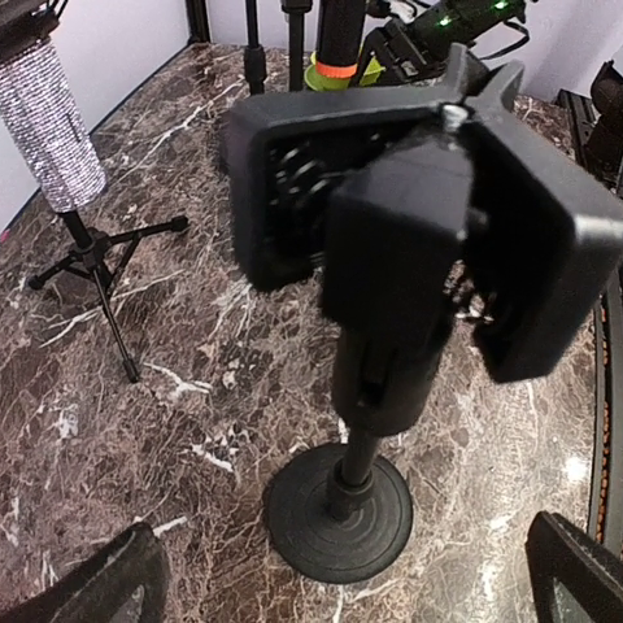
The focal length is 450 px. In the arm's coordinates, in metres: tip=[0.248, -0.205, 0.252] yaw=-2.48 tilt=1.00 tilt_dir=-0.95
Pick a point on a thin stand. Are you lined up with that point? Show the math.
Thin stand: pixel (85, 256)
Where the gripper would land if lowered straight down: (331, 566)
Offset right in the image ~ -0.216 m
Offset up in the image ~ 0.228 m
Image right, in the arm's axes = (cos(yaw), sin(yaw)) = (cos(-2.48), sin(-2.48)) = (-0.789, -0.614)
Image up, in the arm's axes = (-sin(yaw), cos(yaw)) = (0.614, -0.789)
Move = offset right * image right + offset up * image up = -0.216 * (-0.789, -0.614) + 0.228 * (0.614, -0.789) = (0.310, -0.047) m
Goal = tip + move = (0.248, -0.205) + (0.310, -0.047) = (0.558, -0.252) m
Distance to move = sqrt(0.310**2 + (-0.047)**2) = 0.314 m
Lined up (within 0.02 m)? 0.314 >= 0.02, so no
